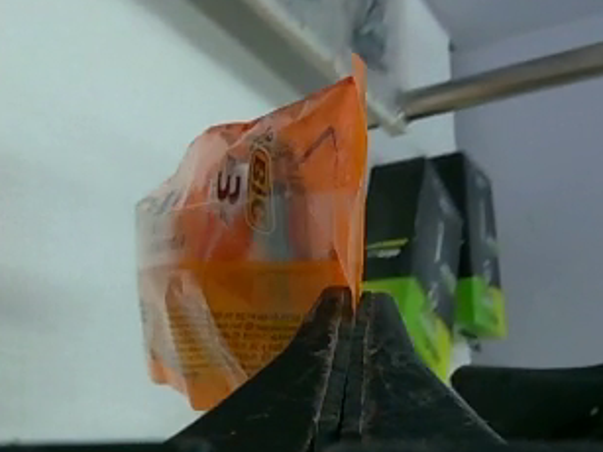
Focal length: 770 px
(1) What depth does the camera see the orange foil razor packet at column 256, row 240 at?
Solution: Approximately 6.5 inches
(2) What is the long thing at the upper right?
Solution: It is a grey metal rod.
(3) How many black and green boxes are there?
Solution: Two
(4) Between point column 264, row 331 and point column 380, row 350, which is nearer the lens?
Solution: Point column 380, row 350
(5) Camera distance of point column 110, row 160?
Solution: Approximately 16.3 inches
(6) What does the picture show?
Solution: A dark gripper is at an orange BIC packet above a white surface, with black and green boxes and a metal rod in the background.
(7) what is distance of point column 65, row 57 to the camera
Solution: Approximately 15.6 inches
